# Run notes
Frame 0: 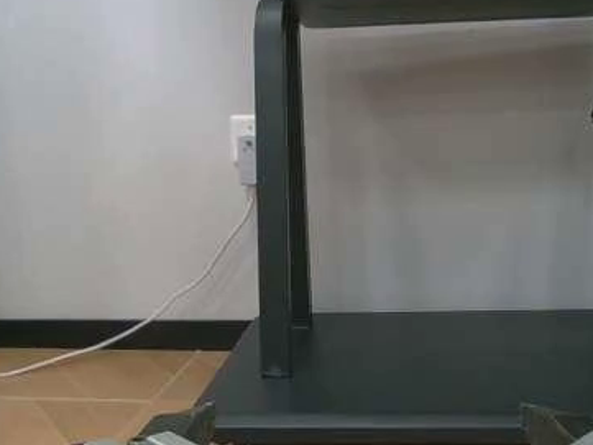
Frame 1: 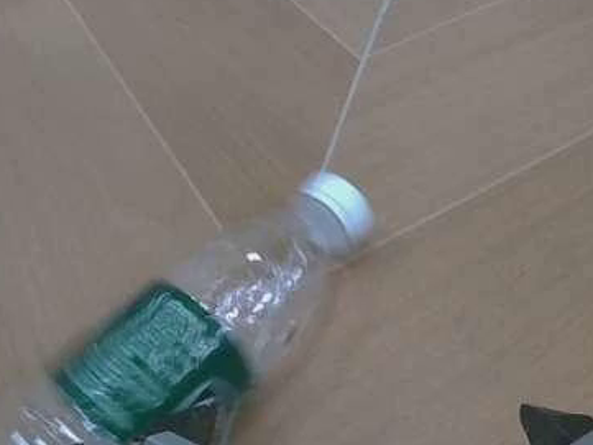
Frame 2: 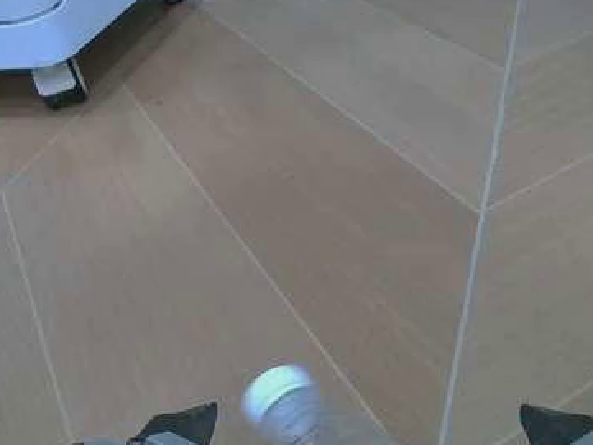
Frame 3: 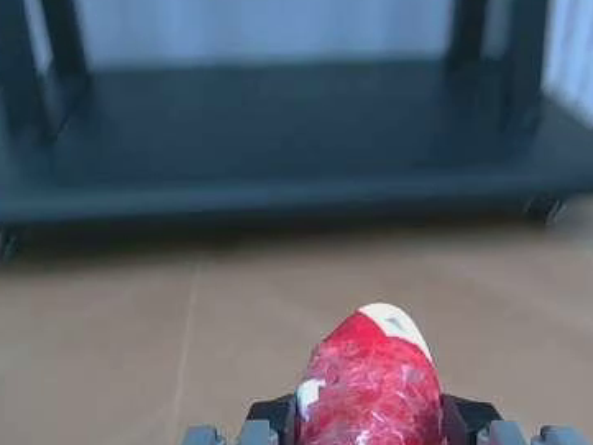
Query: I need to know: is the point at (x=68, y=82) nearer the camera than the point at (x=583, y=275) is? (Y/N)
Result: N.
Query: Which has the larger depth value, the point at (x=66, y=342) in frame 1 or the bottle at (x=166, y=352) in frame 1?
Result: The point at (x=66, y=342) in frame 1.
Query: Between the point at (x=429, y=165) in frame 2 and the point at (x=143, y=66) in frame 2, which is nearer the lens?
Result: The point at (x=429, y=165) in frame 2.
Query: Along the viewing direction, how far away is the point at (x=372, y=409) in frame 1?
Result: 26.7 cm.
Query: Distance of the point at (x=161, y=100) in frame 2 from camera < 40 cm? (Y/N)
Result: N.
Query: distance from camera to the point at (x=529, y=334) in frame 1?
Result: 28.1 cm.
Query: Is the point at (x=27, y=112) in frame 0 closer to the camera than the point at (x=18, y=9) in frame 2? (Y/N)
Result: N.
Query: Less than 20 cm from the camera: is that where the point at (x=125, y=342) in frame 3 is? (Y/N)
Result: N.
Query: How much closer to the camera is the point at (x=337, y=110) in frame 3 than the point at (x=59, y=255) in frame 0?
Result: 54.6 cm.
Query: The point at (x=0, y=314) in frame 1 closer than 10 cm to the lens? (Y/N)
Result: N.
